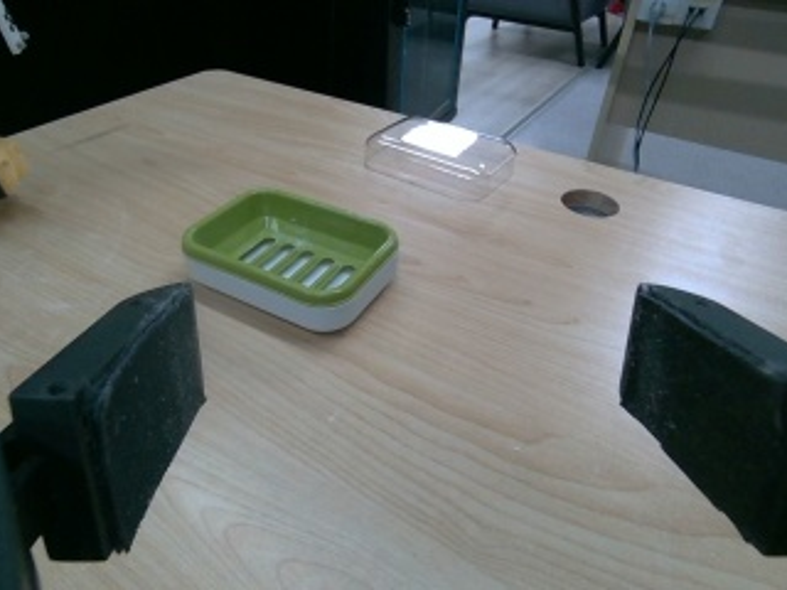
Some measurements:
**Question:** Am I right that the green soap dish @ [286, 251] is wider than 0.2 m?
**Answer:** nope

